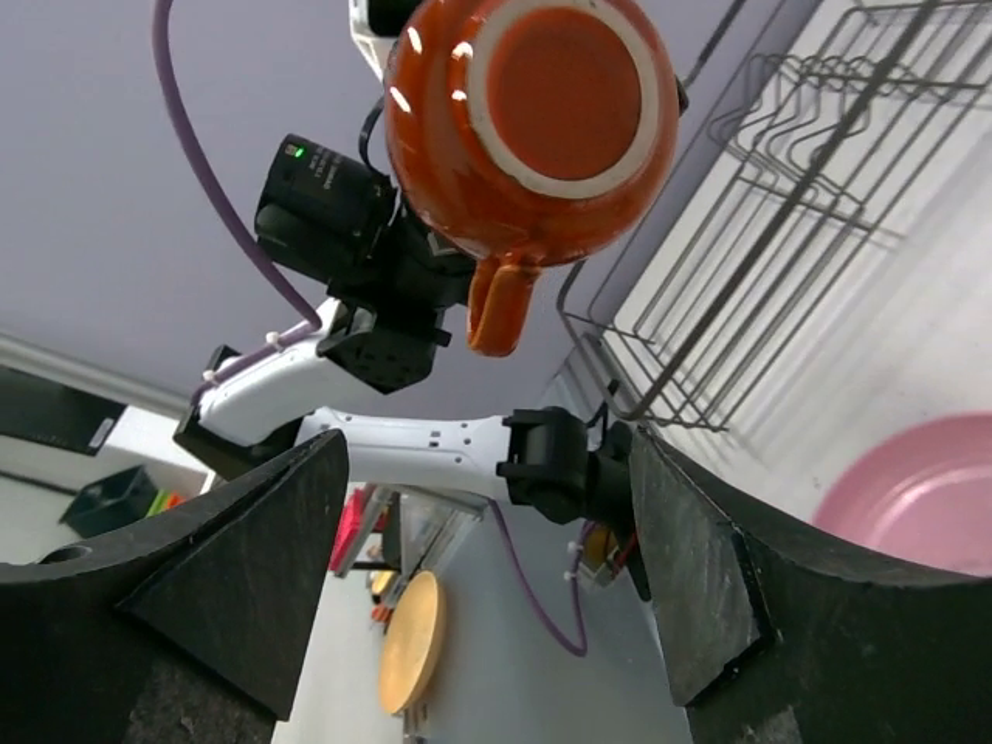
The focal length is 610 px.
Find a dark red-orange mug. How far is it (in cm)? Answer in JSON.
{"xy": [532, 109], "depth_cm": 14.8}
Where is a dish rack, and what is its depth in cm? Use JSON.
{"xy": [839, 138], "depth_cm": 38.8}
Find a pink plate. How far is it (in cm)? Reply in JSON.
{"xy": [915, 502], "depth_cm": 35.9}
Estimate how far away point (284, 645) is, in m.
0.11
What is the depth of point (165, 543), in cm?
7.8
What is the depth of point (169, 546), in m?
0.08
